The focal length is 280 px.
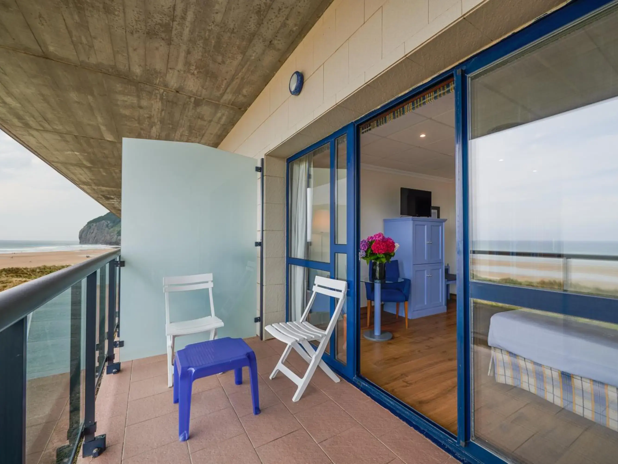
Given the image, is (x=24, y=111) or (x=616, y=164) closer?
(x=616, y=164)

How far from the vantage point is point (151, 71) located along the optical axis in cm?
303

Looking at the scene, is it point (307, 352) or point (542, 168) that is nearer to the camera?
point (542, 168)

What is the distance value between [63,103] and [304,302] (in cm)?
399

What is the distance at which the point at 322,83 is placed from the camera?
231cm

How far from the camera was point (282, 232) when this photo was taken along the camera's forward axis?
3529 millimetres

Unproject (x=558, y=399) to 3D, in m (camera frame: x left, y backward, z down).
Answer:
(-1.10, -1.19, 0.73)

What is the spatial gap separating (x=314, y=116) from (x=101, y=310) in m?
2.37

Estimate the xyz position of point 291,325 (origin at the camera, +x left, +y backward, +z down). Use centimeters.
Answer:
(15, -253, 84)

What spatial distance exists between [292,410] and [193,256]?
1.95 m

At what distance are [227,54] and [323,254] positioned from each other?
2178mm

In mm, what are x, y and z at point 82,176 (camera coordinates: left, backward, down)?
(6266, -7994, -1532)

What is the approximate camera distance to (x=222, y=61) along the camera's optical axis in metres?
2.86

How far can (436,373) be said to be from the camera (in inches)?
103

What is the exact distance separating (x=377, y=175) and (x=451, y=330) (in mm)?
2990

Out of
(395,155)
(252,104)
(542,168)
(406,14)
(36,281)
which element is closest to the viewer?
(36,281)

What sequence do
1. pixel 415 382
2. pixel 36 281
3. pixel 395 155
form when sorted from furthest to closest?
1. pixel 395 155
2. pixel 415 382
3. pixel 36 281

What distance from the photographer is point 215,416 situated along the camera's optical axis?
199cm

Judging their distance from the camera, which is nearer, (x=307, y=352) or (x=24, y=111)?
(x=307, y=352)

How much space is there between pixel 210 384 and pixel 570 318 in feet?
8.33

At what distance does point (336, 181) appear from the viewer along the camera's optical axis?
2.71 meters

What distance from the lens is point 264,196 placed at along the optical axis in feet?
11.2

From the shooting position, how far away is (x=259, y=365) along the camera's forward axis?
2.76 meters
